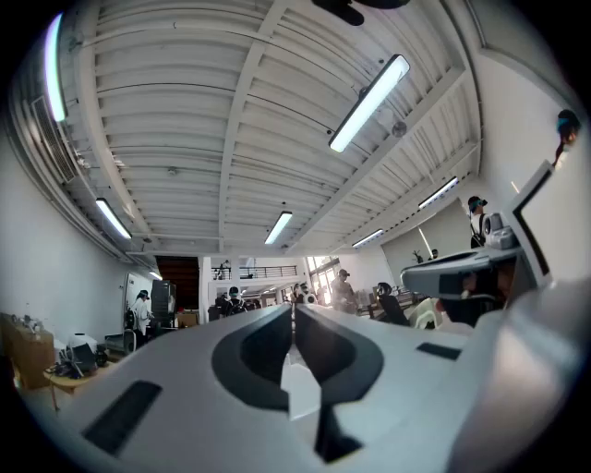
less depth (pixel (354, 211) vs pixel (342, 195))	pixel (342, 195)
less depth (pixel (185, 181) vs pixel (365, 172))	pixel (185, 181)
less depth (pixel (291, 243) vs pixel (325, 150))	pixel (325, 150)
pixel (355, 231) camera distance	4.2 meters
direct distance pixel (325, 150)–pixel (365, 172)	0.7 meters
